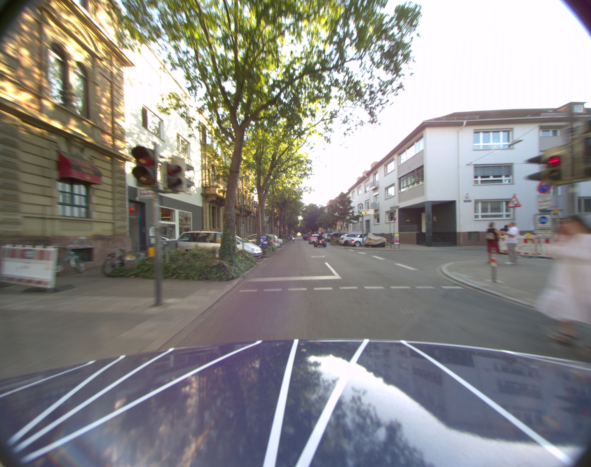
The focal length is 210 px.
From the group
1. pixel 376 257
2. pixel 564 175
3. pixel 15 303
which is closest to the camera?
pixel 564 175

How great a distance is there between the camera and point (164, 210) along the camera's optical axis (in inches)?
561

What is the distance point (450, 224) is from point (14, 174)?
84.5ft

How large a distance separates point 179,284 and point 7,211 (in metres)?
5.13

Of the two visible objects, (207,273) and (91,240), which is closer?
(207,273)

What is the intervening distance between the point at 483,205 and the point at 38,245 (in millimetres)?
31236

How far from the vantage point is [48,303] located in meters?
4.76

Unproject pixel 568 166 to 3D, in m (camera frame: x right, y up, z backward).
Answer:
(5.08, 1.29, -3.88)

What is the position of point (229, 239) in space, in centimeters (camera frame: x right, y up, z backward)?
(-253, -16, -786)

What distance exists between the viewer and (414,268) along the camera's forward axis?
377 inches

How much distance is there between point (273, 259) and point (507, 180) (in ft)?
79.5

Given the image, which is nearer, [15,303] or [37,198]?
[15,303]

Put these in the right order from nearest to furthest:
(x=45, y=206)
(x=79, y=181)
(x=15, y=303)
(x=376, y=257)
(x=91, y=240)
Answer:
(x=15, y=303), (x=45, y=206), (x=79, y=181), (x=91, y=240), (x=376, y=257)

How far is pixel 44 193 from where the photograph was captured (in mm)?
6932

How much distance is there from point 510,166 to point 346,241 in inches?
614

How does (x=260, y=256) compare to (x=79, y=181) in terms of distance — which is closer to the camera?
(x=79, y=181)

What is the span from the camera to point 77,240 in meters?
7.82

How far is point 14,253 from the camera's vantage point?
543 cm

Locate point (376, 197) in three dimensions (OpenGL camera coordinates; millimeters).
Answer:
(11764, 5653, -30670)

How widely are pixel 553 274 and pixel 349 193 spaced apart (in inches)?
1738

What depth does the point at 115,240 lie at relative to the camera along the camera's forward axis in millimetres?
9497

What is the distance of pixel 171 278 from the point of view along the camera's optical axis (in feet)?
21.4

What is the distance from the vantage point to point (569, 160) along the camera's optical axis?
13.3 ft
